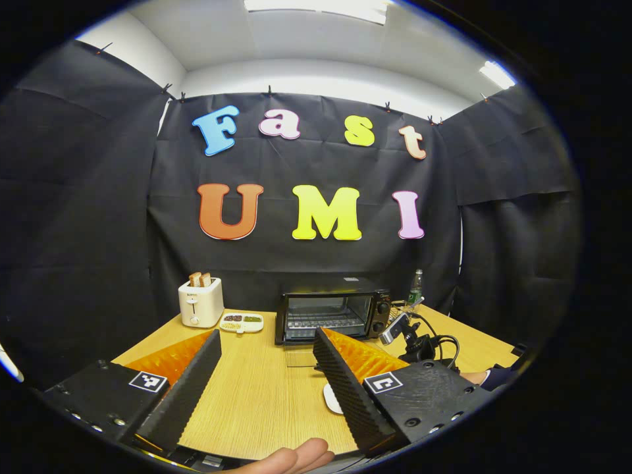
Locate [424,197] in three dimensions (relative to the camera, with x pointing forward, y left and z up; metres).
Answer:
(1.058, -0.622, 0.249)

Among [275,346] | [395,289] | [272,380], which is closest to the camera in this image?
[272,380]

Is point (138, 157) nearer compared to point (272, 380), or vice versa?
point (272, 380)

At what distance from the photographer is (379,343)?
1.841 ft

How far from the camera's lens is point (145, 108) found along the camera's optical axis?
571 millimetres

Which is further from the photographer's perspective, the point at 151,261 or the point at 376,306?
the point at 151,261

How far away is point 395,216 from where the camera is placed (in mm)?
1039

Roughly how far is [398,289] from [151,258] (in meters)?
1.22

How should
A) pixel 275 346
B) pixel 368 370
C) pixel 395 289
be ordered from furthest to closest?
pixel 395 289
pixel 275 346
pixel 368 370

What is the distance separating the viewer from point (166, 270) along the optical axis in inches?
30.16

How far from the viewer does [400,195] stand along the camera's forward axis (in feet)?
3.43

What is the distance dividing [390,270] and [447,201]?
0.61 metres

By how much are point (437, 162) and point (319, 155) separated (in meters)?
0.78

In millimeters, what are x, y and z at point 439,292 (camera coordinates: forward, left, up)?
(1051, -750, -355)

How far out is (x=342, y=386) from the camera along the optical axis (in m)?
0.08

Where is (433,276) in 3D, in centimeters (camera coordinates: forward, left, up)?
(105.0, -68.5, -24.5)

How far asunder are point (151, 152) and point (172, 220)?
0.41 meters

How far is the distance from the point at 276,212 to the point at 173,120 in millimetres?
821

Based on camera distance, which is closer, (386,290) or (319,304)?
(386,290)

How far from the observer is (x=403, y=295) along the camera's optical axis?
102.2 cm

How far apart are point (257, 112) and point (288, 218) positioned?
702mm

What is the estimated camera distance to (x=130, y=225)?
60.1 cm

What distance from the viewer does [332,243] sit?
3.241 feet
